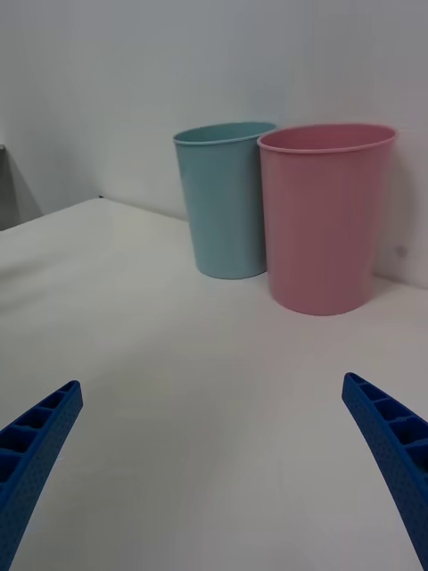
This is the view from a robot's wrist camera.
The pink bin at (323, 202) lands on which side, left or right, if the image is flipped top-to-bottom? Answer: Right
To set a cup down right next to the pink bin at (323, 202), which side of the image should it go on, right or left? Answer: Right
